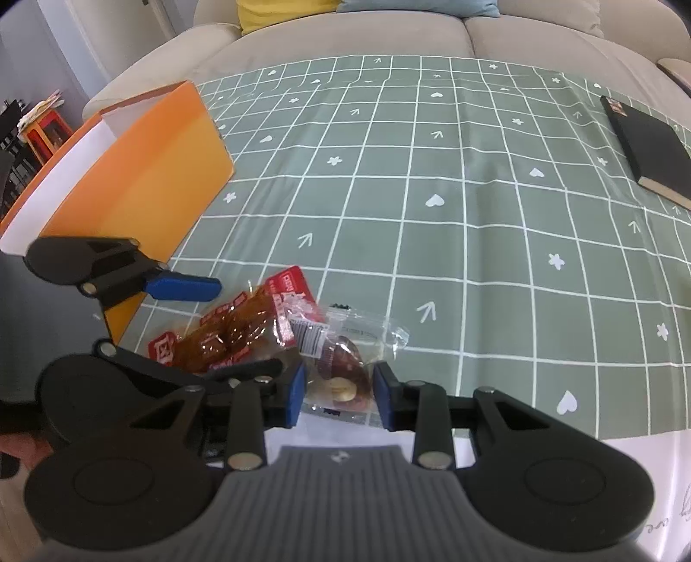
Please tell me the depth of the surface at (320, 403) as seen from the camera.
5 in

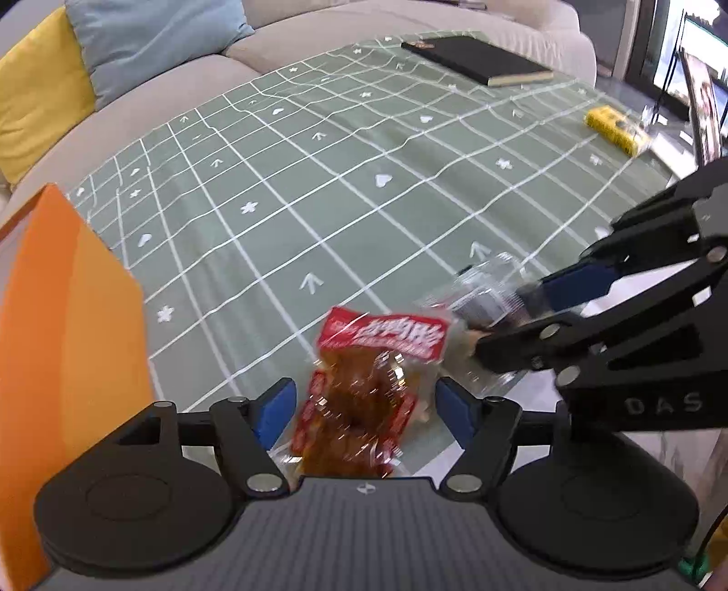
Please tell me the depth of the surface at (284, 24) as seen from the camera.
24 in

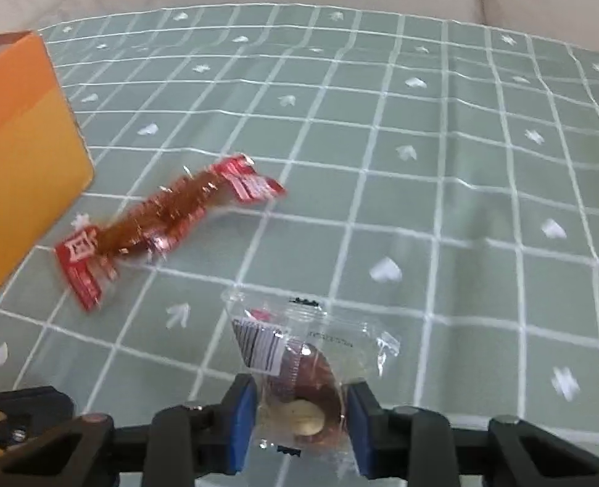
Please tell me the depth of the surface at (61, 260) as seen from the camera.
10 in

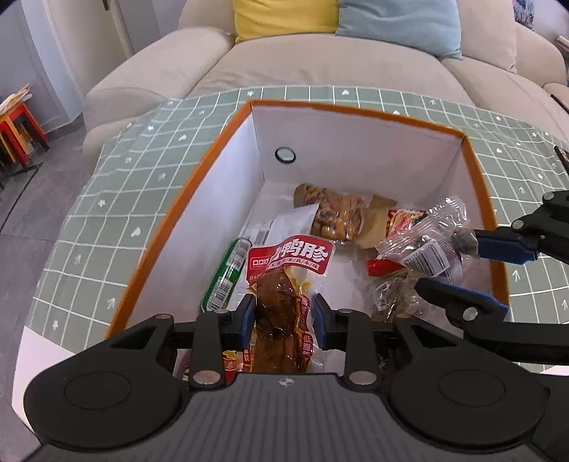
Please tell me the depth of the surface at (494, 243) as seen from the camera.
4 in

